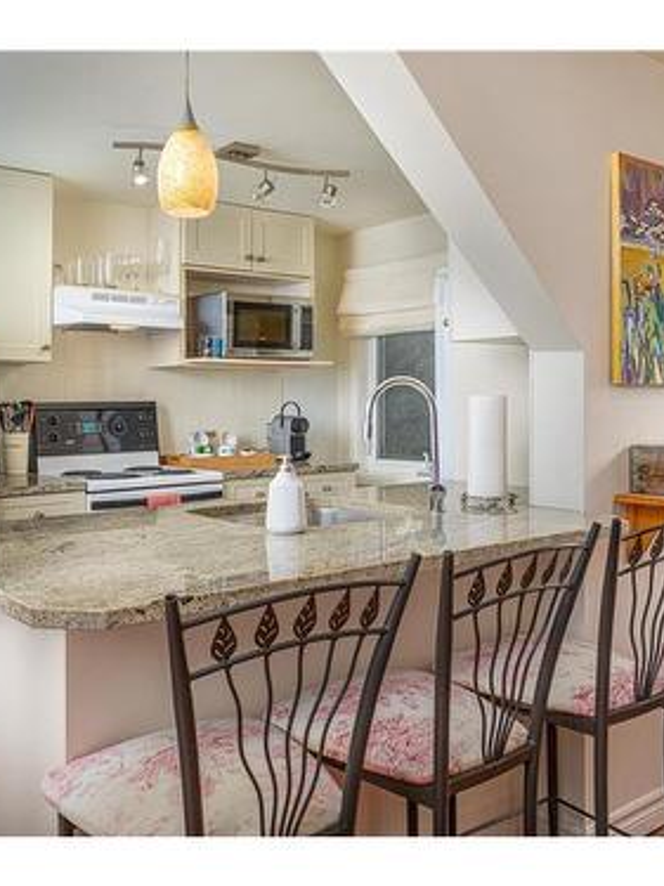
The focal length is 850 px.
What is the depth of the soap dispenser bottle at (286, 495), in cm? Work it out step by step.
Endpoints: (283, 456), (287, 535)
Actual span: about 18.1 cm
Span in the image = sqrt((287 - 283)^2 + (535 - 456)^2) = 79 px
Depth = focal length * actual span / span in the image = 850 * 18.1 / 79 = 194.7 cm
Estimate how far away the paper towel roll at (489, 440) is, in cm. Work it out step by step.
Endpoints: (487, 395), (487, 500)
Actual span: about 29.5 cm
Span in the image = 500 - 395 = 105 px
Depth = focal length * actual span / span in the image = 850 * 29.5 / 105 = 238.8 cm
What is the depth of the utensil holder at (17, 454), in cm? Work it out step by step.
Endpoints: (16, 431), (16, 476)
Actual span: about 19.6 cm
Span in the image = 476 - 431 = 45 px
Depth = focal length * actual span / span in the image = 850 * 19.6 / 45 = 370.2 cm
